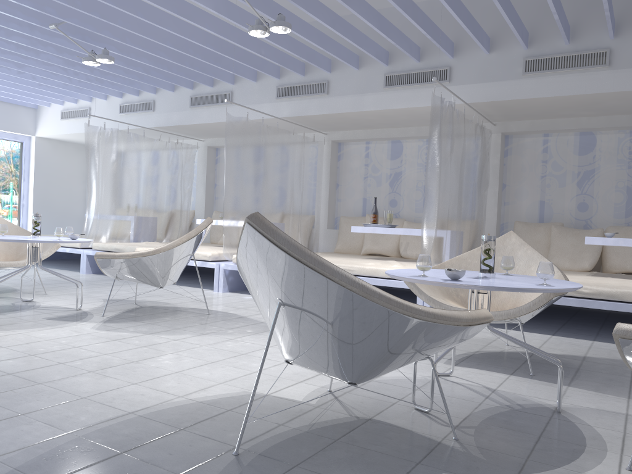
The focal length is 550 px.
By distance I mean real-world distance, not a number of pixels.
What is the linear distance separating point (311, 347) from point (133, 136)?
6269mm

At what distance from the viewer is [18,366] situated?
8.42 ft

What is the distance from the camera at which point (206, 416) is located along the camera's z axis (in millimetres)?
2028

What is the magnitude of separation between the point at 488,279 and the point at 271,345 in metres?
1.46

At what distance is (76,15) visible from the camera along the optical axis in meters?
4.98

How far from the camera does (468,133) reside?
5391 mm

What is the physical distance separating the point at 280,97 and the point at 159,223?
267 cm

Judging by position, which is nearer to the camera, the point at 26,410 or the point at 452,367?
the point at 26,410

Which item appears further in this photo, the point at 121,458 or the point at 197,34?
the point at 197,34

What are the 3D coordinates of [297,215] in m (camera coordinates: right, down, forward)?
(-0.23, -0.27, 6.82)

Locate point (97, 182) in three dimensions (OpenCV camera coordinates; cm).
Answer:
(-273, -68, 686)

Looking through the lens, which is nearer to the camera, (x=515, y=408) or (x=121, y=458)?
(x=121, y=458)

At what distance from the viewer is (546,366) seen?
3.07 meters

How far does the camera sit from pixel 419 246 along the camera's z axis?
637 cm

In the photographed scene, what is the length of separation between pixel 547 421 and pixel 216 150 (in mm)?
7204

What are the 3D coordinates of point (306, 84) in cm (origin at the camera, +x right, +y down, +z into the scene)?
(-11, -175, 629)

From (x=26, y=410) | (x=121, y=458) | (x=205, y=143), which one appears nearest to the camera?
(x=121, y=458)

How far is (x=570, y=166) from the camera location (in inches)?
234

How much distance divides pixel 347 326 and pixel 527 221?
5.08 m

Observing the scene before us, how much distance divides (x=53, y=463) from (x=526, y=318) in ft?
8.02

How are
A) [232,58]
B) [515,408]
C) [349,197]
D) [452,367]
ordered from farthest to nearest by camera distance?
[349,197], [232,58], [452,367], [515,408]

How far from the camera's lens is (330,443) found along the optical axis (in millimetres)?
1829

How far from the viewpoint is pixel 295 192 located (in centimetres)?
675
